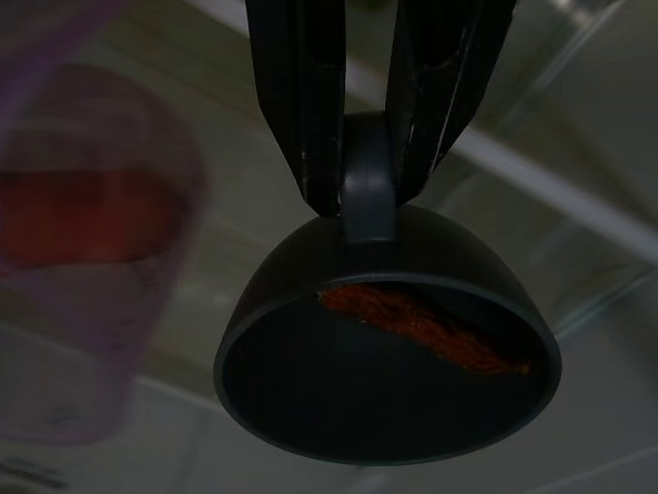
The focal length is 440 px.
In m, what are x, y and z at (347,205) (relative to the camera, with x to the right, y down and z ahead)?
(0.004, -0.008, 0.089)

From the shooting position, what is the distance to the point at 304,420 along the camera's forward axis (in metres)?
0.16

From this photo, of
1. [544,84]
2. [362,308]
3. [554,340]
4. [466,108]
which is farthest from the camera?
[544,84]

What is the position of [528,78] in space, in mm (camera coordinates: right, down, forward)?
(172, -145, 380)

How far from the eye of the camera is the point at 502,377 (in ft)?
0.48

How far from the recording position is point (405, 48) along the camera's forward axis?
7.3cm

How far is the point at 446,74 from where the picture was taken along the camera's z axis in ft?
0.23

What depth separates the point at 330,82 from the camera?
2.64 inches

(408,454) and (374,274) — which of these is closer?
(374,274)

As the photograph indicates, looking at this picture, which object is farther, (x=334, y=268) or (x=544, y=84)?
(x=544, y=84)

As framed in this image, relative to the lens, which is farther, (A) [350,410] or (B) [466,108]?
(A) [350,410]

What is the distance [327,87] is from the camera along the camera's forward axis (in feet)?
0.22

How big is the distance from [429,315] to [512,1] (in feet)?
0.33

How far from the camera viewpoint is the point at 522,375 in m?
0.13

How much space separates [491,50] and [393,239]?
0.04 meters

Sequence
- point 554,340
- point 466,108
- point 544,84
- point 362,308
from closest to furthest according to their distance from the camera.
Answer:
point 466,108 → point 554,340 → point 362,308 → point 544,84

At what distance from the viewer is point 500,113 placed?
0.39m

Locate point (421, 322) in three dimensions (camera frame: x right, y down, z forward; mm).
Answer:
(30, 25, 144)

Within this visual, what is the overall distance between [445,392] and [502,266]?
0.234ft

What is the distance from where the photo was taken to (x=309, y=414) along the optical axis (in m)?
0.16

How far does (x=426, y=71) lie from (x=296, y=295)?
50 mm

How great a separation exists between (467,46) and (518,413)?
0.11 m
